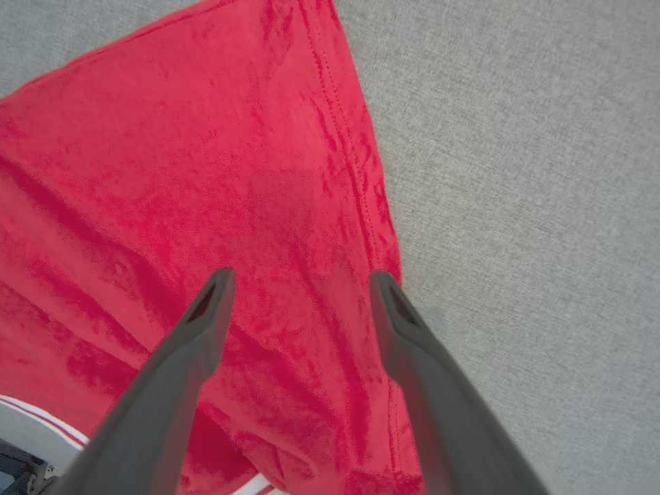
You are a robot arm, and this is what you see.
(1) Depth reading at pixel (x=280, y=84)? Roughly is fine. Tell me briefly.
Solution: Approximately 17 cm.
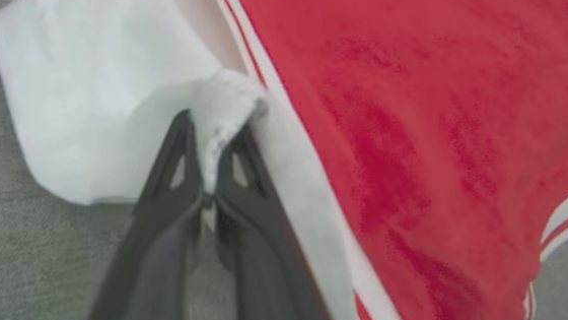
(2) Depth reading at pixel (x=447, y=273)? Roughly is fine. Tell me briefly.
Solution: Approximately 16 cm.
